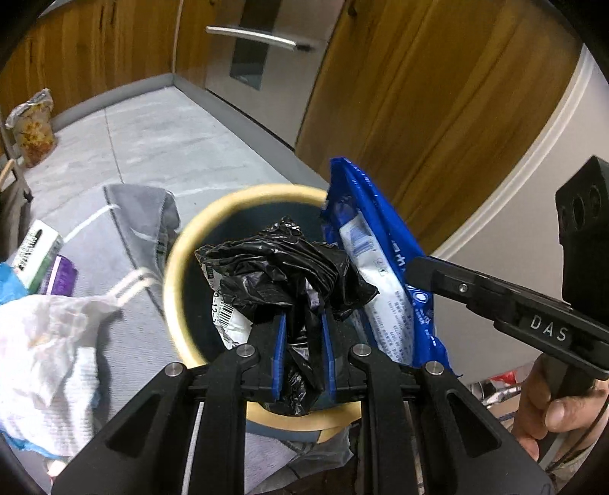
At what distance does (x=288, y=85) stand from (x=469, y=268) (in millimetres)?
567

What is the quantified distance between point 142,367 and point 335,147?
1.747 feet

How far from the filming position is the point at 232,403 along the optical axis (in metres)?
0.053

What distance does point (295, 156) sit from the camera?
0.613m

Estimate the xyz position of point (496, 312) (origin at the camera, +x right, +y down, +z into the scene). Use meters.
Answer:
(0.086, 0.027, 0.073)

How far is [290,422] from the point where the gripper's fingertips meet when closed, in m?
0.093

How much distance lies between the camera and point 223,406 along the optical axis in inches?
2.01

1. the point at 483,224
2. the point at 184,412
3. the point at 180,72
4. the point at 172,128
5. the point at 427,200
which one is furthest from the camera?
the point at 180,72

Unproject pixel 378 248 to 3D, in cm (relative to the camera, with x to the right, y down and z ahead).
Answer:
(4.9, -0.1, 14.3)

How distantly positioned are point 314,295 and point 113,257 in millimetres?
232

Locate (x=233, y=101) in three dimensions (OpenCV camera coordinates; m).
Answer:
(-0.239, -0.522, 0.678)

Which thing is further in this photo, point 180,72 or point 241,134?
point 180,72

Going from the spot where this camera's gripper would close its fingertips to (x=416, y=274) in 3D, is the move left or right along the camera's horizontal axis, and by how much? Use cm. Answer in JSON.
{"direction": "right", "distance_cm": 6.8}

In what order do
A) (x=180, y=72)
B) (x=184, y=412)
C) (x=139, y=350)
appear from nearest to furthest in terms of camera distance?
(x=184, y=412) < (x=139, y=350) < (x=180, y=72)

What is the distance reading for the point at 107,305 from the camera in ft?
0.554

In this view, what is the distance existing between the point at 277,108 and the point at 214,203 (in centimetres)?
47.2

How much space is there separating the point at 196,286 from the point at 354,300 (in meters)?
0.156

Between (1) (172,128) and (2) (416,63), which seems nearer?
(2) (416,63)

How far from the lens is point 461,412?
0.145 ft

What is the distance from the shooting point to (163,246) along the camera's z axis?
0.345m

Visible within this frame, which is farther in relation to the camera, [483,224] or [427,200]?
[427,200]

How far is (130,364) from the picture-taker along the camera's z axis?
0.490ft

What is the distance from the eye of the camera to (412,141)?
365mm

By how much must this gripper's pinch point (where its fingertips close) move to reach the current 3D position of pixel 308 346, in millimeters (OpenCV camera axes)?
(3, 11, -25)

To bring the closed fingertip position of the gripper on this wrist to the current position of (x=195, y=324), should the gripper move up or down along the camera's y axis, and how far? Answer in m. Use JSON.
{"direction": "down", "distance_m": 0.031}

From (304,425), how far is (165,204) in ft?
1.283

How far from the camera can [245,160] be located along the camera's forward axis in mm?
701
